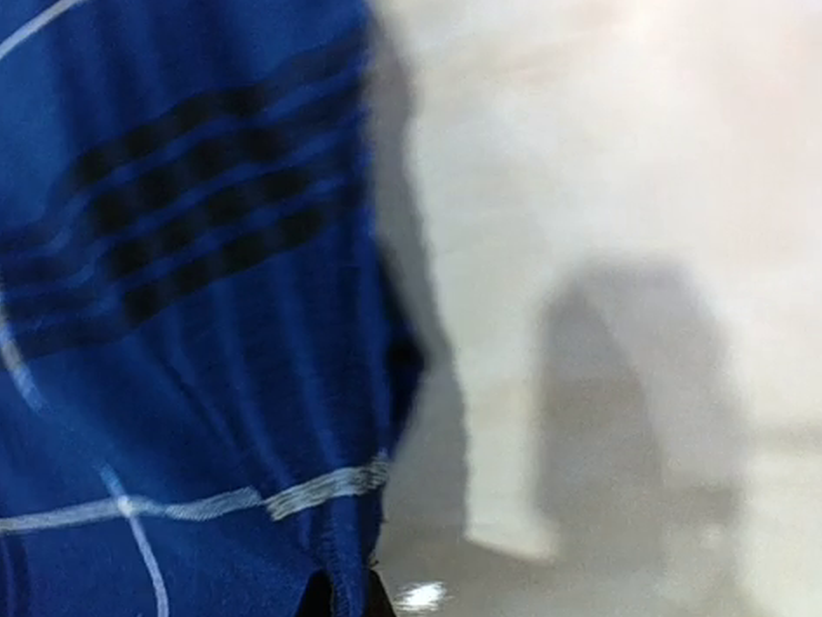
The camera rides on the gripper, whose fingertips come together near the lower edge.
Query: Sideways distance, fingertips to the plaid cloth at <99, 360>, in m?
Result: left by 0.056 m
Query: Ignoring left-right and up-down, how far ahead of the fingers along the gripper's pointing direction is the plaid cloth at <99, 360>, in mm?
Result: 50 mm
